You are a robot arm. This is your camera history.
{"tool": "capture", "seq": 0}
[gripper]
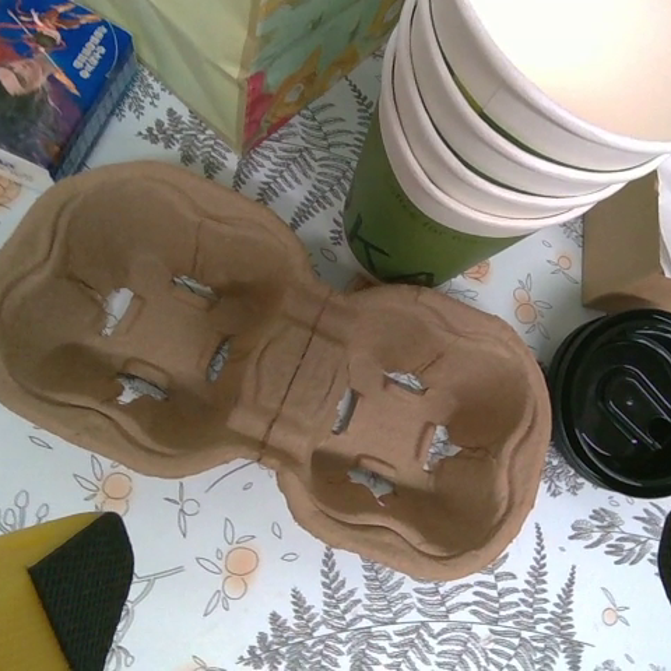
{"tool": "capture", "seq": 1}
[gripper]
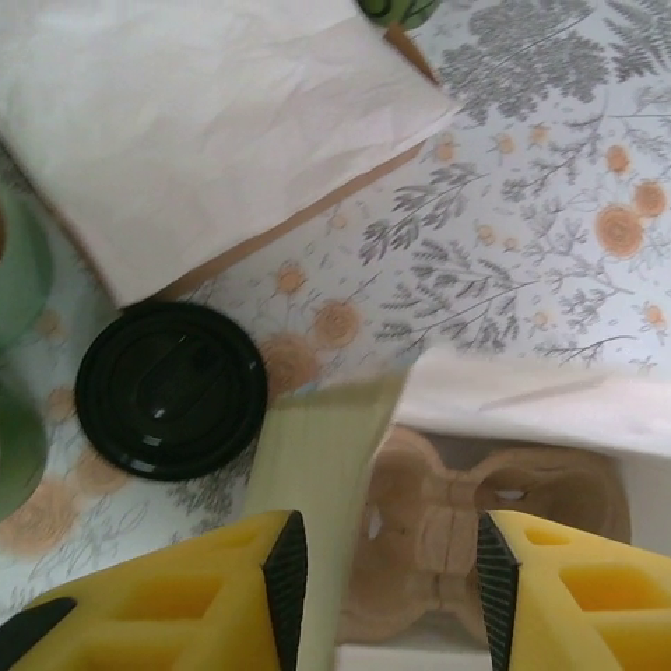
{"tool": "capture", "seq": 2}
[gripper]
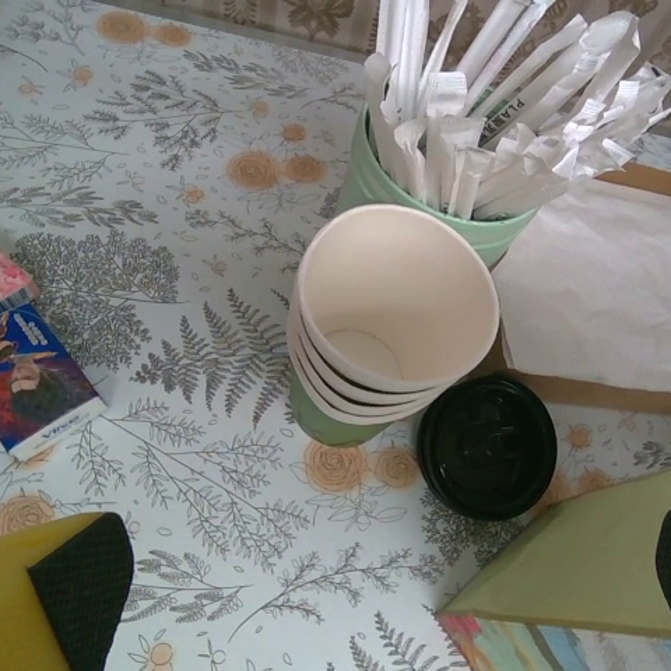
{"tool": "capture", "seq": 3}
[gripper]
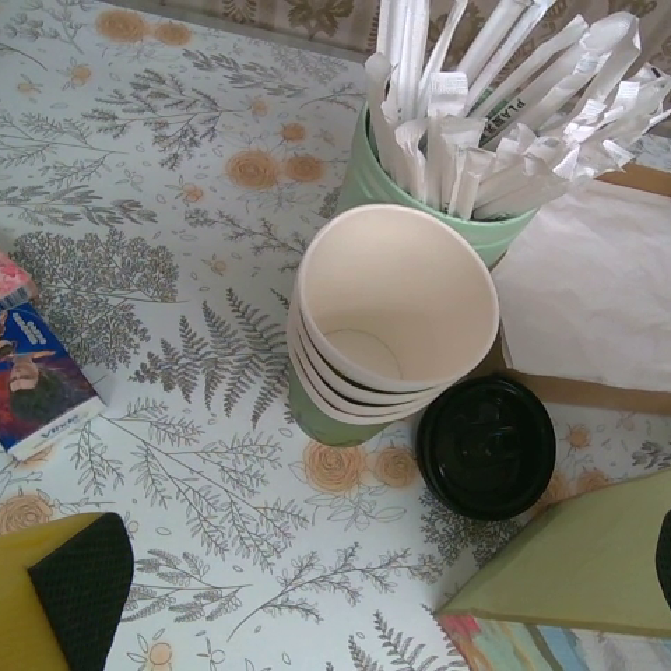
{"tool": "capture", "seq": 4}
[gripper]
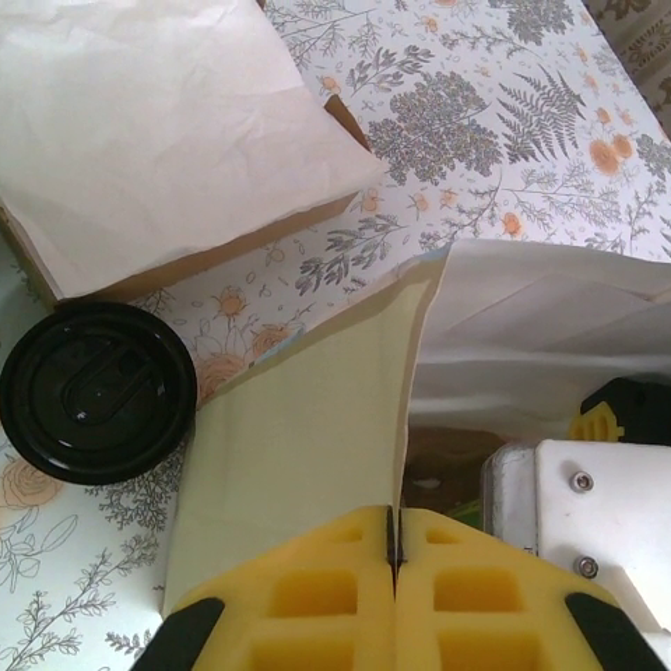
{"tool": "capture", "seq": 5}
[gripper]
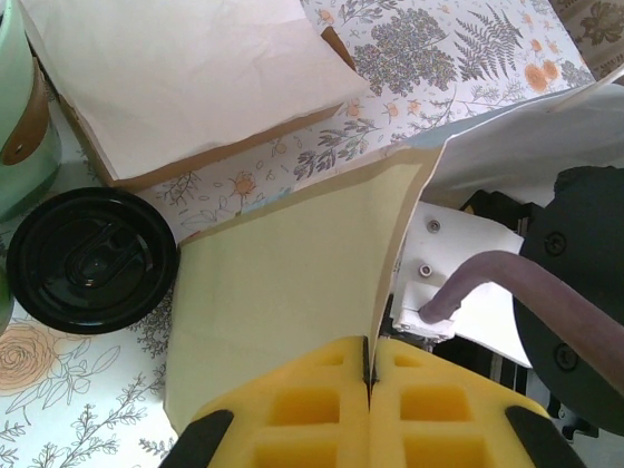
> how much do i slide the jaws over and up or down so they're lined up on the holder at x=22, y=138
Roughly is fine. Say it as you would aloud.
Left by seventeen centimetres / up by one centimetre
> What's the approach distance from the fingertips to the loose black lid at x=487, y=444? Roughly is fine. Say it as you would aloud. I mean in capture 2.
Twenty-two centimetres
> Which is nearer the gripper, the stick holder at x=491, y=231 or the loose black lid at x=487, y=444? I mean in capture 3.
The stick holder
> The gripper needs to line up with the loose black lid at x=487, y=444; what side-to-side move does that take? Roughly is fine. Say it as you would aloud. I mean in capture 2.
Right by seven centimetres
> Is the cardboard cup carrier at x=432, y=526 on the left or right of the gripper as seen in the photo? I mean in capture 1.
Right
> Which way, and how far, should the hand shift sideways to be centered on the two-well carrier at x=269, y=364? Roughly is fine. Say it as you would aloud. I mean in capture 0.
Left by four centimetres
